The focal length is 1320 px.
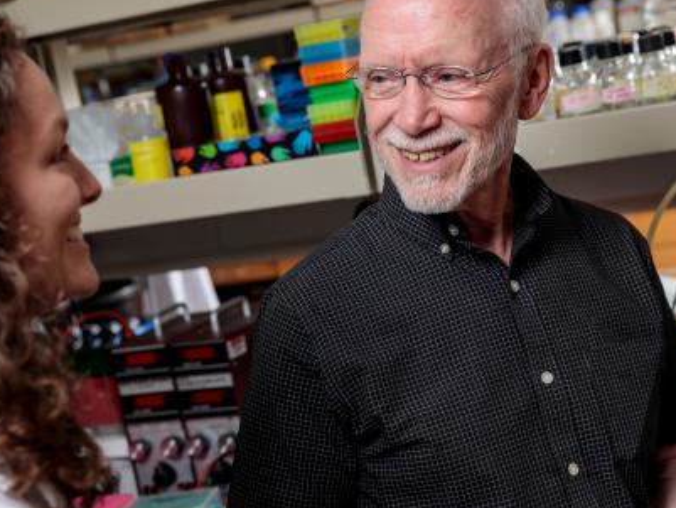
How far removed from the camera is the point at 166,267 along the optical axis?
3.11m

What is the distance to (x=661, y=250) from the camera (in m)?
5.29

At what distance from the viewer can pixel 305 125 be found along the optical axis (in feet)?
8.05

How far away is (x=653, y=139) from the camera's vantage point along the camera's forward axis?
7.37 feet

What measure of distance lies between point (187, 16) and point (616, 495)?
143cm

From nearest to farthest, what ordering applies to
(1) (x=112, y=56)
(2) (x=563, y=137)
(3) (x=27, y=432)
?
(3) (x=27, y=432), (2) (x=563, y=137), (1) (x=112, y=56)

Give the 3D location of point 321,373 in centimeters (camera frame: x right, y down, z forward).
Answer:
(-2, 16, 172)

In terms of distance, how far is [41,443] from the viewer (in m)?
1.06

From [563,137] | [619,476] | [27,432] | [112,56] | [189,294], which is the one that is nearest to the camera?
[27,432]

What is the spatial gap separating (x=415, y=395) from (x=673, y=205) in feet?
3.88

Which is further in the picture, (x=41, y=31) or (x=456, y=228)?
(x=41, y=31)

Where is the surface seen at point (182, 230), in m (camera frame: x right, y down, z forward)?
(-0.36, -0.05, 3.08)

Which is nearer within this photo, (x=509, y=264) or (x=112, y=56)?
(x=509, y=264)

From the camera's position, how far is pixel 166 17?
8.87 feet

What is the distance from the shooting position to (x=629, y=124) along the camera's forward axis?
7.40ft

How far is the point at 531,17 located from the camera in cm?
185

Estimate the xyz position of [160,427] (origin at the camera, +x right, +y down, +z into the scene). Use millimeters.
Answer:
(-350, 345, 2647)

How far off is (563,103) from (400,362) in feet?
2.61

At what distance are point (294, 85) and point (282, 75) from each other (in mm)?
33

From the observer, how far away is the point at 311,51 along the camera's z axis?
2387 mm

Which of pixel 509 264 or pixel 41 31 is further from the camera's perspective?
pixel 41 31

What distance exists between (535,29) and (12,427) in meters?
1.08

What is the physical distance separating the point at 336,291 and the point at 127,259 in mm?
1460
